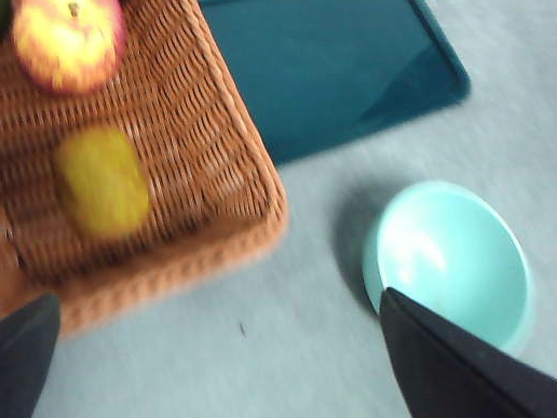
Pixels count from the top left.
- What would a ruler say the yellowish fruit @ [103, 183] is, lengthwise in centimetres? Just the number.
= 6.9
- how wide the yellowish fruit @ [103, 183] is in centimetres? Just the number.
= 4.8
